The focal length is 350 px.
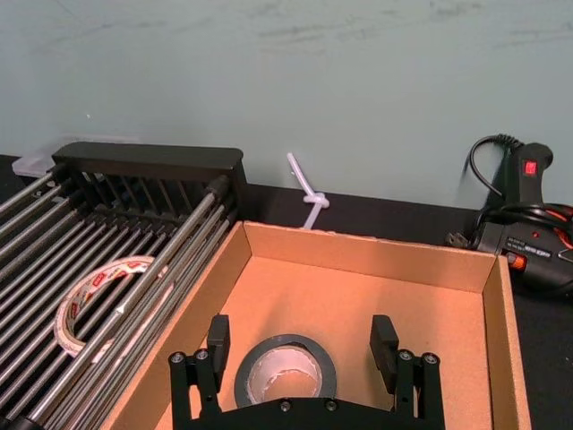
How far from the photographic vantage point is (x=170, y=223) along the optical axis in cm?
35.5

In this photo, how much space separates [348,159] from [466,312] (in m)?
0.177

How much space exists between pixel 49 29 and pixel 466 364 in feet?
1.697

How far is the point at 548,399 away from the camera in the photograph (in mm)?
197

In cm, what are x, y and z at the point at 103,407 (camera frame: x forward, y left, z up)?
(18.8, 10.0, -10.1)

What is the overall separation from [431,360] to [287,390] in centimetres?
10.6

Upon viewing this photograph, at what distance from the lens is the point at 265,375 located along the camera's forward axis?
22.4 centimetres

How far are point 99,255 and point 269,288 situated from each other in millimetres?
172

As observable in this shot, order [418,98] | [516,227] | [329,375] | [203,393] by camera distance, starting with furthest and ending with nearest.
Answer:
1. [418,98]
2. [516,227]
3. [329,375]
4. [203,393]

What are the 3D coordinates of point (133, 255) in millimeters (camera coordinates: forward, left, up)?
(308, 136, -31)

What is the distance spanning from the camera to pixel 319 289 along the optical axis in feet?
0.922

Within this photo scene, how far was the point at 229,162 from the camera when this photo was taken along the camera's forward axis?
0.935 feet

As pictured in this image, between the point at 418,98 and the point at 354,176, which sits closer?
the point at 418,98

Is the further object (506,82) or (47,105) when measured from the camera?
(47,105)

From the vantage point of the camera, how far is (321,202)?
0.353 meters

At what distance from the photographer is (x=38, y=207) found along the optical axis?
336 mm

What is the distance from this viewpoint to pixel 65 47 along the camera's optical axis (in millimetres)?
401

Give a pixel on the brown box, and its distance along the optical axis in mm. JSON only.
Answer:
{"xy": [377, 261], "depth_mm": 272}
